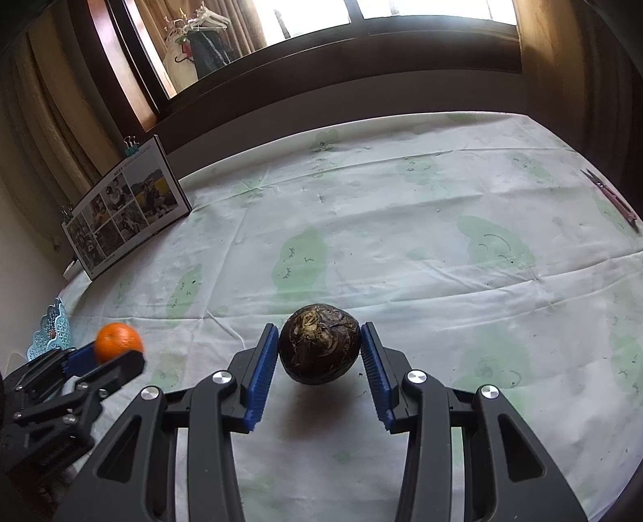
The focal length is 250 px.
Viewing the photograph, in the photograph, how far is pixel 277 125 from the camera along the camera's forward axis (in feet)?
1.946

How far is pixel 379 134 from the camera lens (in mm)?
318

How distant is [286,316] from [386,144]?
254mm

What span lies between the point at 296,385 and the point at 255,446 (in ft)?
0.150

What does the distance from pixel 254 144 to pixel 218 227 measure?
45.8cm

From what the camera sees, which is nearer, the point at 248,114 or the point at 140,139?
the point at 248,114

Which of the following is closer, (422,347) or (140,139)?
(422,347)

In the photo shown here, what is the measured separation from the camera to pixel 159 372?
163 millimetres

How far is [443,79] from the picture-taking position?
449 mm

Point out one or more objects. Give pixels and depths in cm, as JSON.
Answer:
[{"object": "dark brown fruit", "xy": [319, 343], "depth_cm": 10.7}]

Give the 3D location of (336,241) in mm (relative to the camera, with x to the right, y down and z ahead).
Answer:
(12, -16, 201)

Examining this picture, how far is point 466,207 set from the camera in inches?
7.16

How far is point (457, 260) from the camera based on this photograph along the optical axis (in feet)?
0.502

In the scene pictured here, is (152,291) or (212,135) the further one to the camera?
(212,135)

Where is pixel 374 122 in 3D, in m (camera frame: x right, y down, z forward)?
(0.079, -0.204, 0.323)

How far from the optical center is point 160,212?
33.8cm

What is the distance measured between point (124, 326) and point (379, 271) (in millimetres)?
181

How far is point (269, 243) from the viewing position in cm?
22.7
